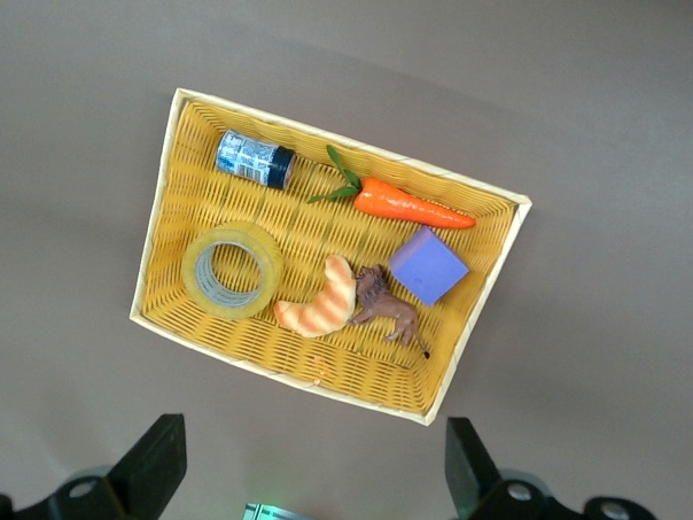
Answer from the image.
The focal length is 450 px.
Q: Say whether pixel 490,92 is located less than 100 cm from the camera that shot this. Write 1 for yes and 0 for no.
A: 1
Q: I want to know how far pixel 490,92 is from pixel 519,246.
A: Looks like 18.4 cm.
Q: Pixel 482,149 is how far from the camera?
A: I'd say 52.0 cm.
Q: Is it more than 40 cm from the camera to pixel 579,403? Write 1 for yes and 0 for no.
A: 1
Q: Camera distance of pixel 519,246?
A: Looks like 54.2 cm.
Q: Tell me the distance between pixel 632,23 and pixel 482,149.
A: I get 20.2 cm.
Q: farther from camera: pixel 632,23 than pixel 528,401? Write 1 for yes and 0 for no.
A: 0
